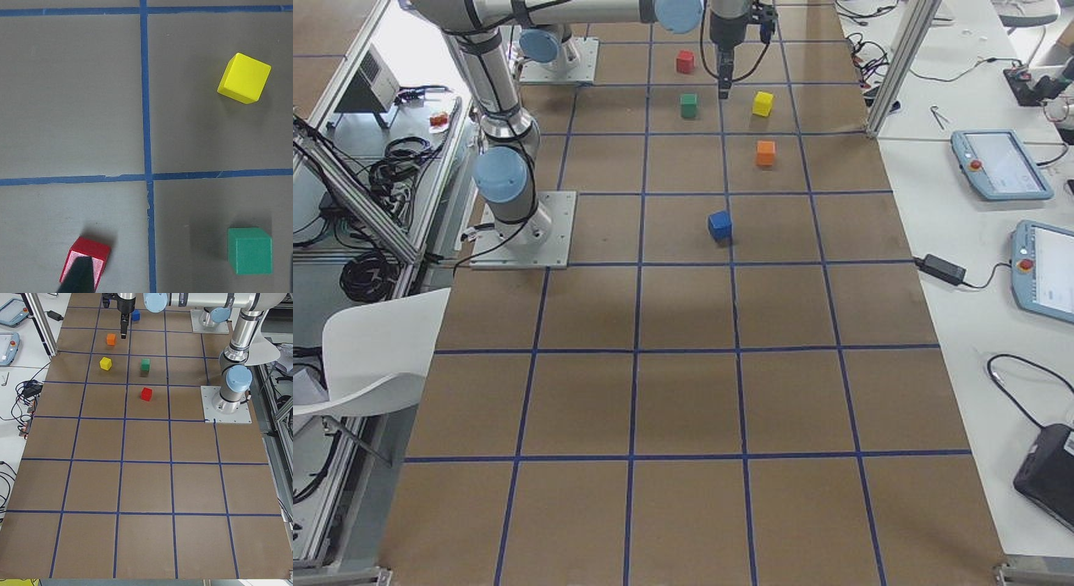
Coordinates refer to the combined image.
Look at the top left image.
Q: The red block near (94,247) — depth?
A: ~45.9 centimetres.
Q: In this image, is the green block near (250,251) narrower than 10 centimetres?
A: Yes.
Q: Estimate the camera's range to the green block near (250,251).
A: ~43.1 centimetres.
